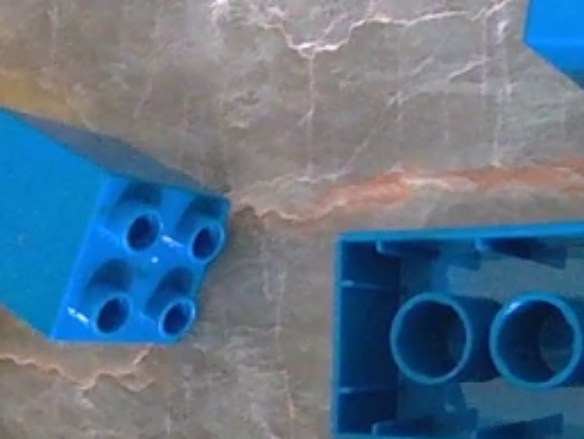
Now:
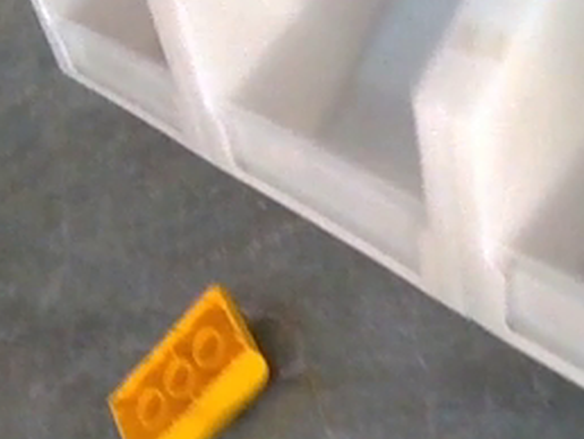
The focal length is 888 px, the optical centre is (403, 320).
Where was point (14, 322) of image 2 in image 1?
out of view
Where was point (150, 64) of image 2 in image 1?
out of view
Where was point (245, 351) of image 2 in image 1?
out of view
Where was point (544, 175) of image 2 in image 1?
out of view
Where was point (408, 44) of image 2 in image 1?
out of view
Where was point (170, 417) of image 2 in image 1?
out of view
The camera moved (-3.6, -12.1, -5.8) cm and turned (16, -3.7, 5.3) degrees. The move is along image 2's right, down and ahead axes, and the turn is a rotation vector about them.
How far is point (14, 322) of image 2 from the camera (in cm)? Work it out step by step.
Same point in image 1: out of view, so can't triangulate
Depth by eye ≈ 41.2 cm
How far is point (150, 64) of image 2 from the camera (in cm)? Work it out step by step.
Same point in image 1: out of view, so can't triangulate
Depth by eye ≈ 31.8 cm
